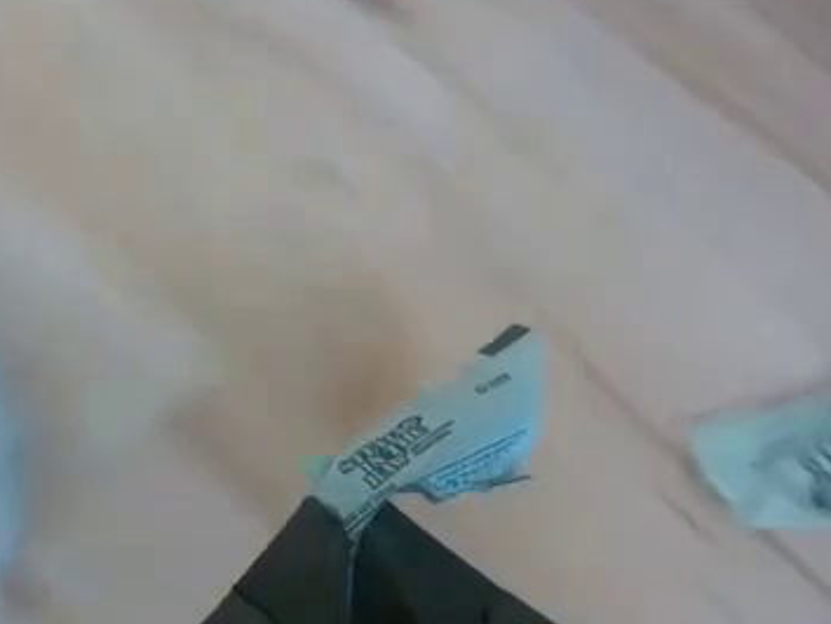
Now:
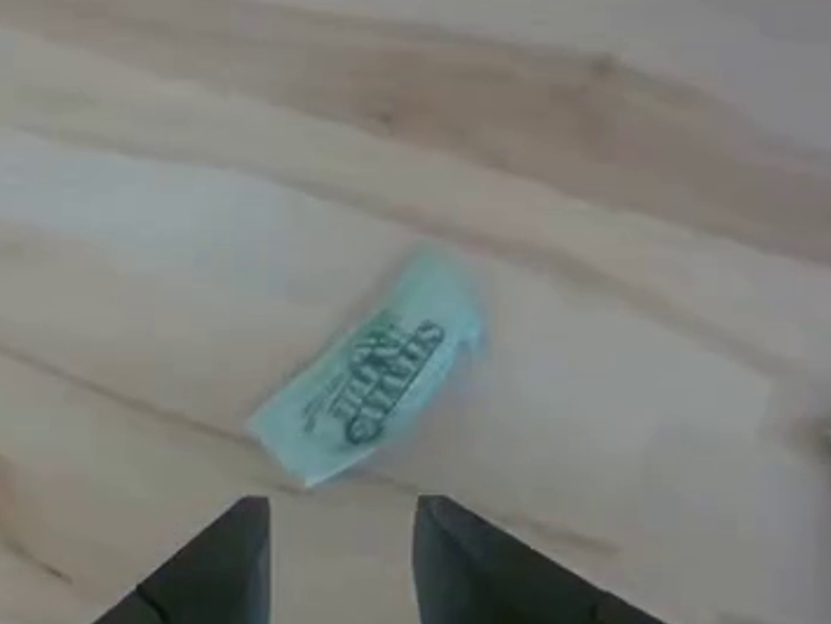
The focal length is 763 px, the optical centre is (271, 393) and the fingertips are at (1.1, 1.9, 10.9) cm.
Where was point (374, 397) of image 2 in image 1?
out of view
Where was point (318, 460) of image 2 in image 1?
[769, 503]
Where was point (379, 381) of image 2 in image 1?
out of view
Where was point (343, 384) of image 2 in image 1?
[828, 439]
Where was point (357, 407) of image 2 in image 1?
out of view
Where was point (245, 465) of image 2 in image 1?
[663, 471]
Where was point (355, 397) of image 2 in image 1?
out of view
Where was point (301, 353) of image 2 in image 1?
[784, 386]
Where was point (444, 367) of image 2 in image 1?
out of view
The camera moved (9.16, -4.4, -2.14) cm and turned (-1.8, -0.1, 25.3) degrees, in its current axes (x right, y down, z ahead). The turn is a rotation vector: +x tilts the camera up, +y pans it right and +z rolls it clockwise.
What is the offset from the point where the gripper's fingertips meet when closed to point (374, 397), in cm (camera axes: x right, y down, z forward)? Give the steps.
In image 1: out of view, so can't triangulate
Estimated depth ≈ 17.4 cm
Right of the camera = (x − centre x) × depth ÷ focal length = (374 − 271) × 17.4 ÷ 763 = 2.3 cm
Down from the camera = (y − centre y) × depth ÷ focal length = (397 − 393) × 17.4 ÷ 763 = 0.1 cm
From the fingertips = (right, down, depth) − fingertips = (2.3, 0.1, 17.4) − (1.1, 1.9, 10.9) = (1.2, -1.8, 6.5) cm
Between the fingers? no
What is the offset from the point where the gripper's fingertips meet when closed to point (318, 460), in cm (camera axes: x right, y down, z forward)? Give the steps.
In image 1: (769, 503)
Lens distortion: small
Without the rotation = (769, 503) rotated by (1.8, 0.1, -25.3) degrees = (765, 256)
Shift in x = 765 − 318 = 447 px
Pixels from centre = 765 − 271 = 494 px
Depth = (focal length × move right − pixels from centre × move ahead) ÷ shift = (763 × 9.16 − 494 × (-2.14)) ÷ 447 = (6989.08 − (-1057.16)) ÷ 447 = 8046.24 ÷ 447 = 18.0 cm
Right of the camera = (x − centre x) × depth ÷ focal length = (318 − 271) × 18.0 ÷ 763 = 1.1 cm
Down from the camera = (y − centre y) × depth ÷ focal length = (460 − 393) × 18.0 ÷ 763 = 1.6 cm
From the fingertips = (right, down, depth) − fingertips = (1.1, 1.6, 18.0) − (1.1, 1.9, 10.9) = (0.0, -0.3, 7.1) cm
Between the fingers? no
